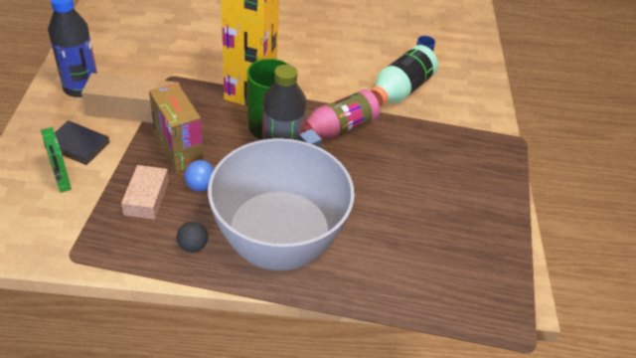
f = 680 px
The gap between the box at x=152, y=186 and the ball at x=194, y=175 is 1 in.
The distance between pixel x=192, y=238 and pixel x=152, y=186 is 4 in.
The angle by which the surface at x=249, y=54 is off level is 90 deg.
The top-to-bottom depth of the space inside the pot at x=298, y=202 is 3 in.
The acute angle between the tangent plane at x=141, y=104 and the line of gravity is 0 deg.
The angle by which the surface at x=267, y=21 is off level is 90 deg.
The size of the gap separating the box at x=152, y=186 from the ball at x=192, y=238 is 2 in.
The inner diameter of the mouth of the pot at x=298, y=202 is 7 in.
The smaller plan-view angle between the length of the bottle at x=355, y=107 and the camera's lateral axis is 36 deg.
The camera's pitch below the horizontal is 46 deg.
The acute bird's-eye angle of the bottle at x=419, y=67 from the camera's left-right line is 50 deg.
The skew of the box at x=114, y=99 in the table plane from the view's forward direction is 90 deg.
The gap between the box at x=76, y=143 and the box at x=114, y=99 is 1 in.
